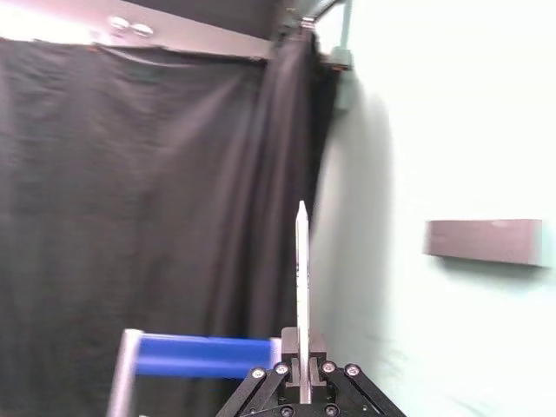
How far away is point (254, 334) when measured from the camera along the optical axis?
1032 millimetres

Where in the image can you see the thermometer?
[301, 260]

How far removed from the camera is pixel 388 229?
1.045 meters

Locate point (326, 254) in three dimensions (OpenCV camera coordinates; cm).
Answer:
(18.4, 16.8, 141.0)

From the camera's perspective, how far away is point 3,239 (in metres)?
1.306

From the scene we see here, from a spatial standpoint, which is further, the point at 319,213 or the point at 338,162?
the point at 319,213

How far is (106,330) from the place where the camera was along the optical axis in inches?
50.03

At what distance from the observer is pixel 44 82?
138.0 centimetres

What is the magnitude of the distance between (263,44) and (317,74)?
1.555 m

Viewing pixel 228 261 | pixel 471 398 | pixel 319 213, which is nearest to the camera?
pixel 471 398

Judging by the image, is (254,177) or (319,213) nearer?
(254,177)

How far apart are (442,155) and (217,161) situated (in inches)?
32.03

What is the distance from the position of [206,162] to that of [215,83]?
32.6 cm

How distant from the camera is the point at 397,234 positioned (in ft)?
3.299

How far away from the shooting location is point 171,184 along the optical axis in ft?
4.351

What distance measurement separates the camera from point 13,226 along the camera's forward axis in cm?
131.2

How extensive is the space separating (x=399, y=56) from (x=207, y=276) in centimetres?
101.1

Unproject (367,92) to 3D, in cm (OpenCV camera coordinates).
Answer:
(32.0, -45.0, 126.1)
